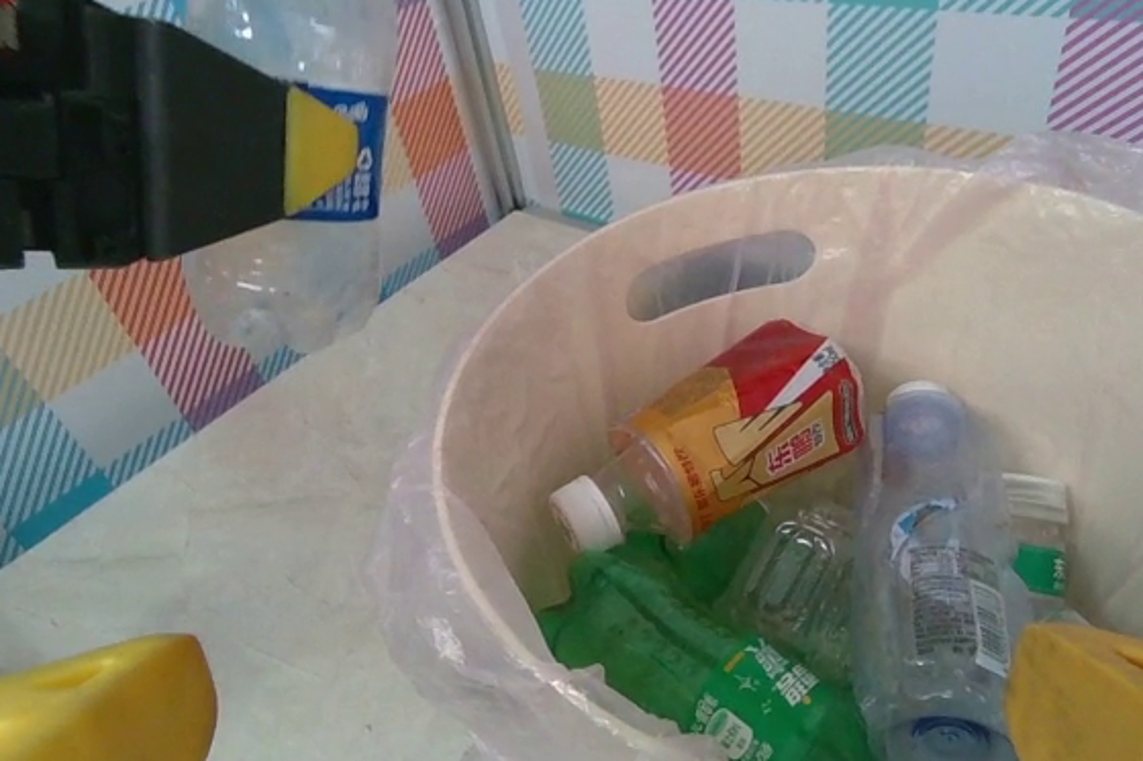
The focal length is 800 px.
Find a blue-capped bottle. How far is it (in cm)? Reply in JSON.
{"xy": [941, 604], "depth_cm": 24.4}
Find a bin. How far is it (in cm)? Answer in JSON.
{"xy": [1090, 323], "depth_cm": 30.6}
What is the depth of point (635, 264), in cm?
34.2
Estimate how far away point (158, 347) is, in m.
0.763
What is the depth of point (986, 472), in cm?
31.0
